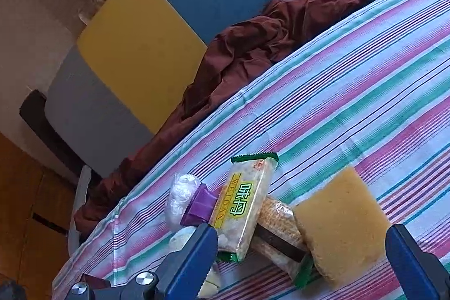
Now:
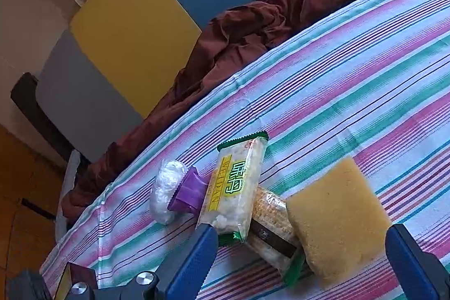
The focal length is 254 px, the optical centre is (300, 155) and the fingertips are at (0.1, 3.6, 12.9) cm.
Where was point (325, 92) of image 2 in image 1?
[328, 104]
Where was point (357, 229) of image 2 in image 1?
[359, 234]
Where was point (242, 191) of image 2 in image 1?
[244, 215]
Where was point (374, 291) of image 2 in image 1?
[379, 291]
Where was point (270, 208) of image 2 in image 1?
[279, 217]
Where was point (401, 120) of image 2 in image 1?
[401, 128]
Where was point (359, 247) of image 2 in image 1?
[362, 251]
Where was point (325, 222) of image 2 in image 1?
[329, 228]
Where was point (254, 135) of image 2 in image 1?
[261, 156]
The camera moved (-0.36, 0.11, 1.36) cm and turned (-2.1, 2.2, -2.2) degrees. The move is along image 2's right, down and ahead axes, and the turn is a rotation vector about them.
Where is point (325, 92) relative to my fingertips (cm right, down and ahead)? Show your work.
Match in image 1: (328, 104)
Lens distortion: small
With the camera's turn undone = (328, 104) rotated by (2.1, -2.2, 2.2) degrees = (320, 95)
Shift in x = 320 - 325 = -5 px, too small to triangulate
Estimated depth ~ 26.5 cm
Right of the camera ~ 2.7 cm
Down from the camera ~ -6.8 cm
From the fingertips = (right, down, depth) - fingertips = (2.7, -6.8, 26.5) - (0.1, 3.6, 12.9) = (2.6, -10.4, 13.6) cm
Would closing now pinch that exact spot? no
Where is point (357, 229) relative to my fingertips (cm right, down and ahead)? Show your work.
Match in image 1: (359, 234)
Lens distortion: too large to triangulate
Estimated depth ~ 14.3 cm
Right of the camera ~ 3.3 cm
Down from the camera ~ 4.3 cm
From the fingertips = (right, down, depth) - fingertips = (3.3, 4.3, 14.3) - (0.1, 3.6, 12.9) = (3.2, 0.7, 1.4) cm
Would closing now pinch that exact spot? maybe
